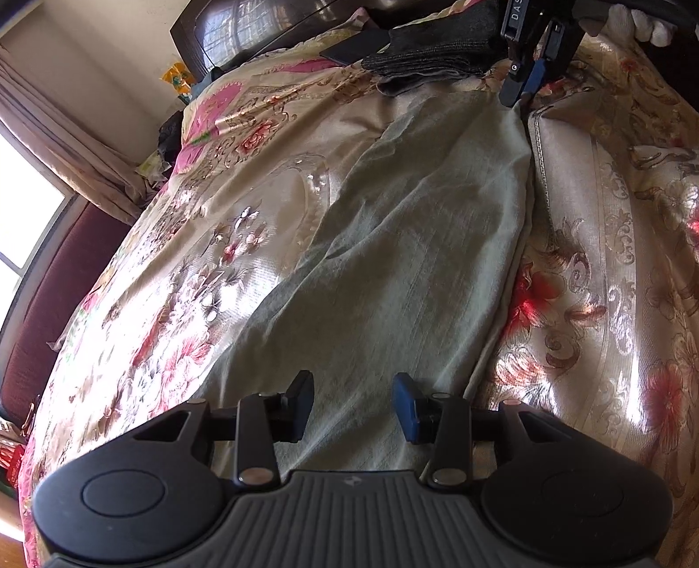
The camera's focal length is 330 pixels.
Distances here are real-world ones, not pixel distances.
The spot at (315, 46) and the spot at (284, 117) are 12.6 inches apart.
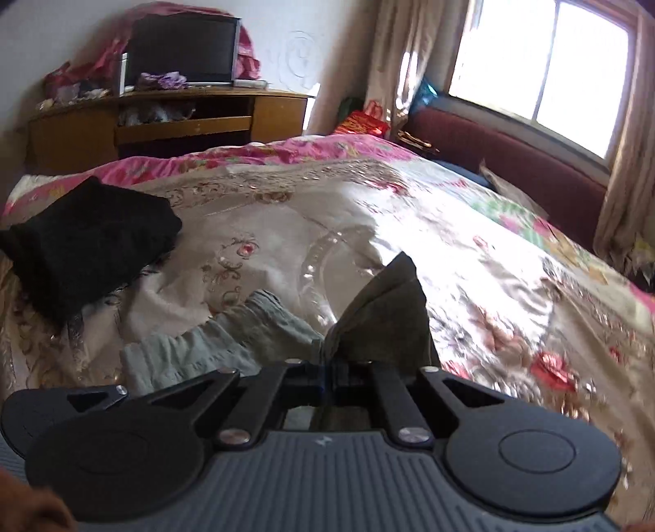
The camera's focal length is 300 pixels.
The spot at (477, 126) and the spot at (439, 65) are 24.8 inches apart.
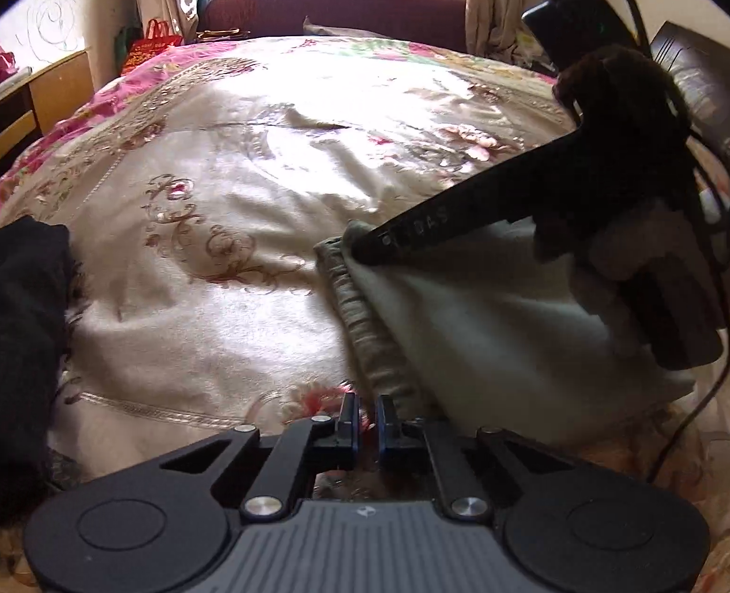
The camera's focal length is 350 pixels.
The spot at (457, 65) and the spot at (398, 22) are 50.1 inches apart.
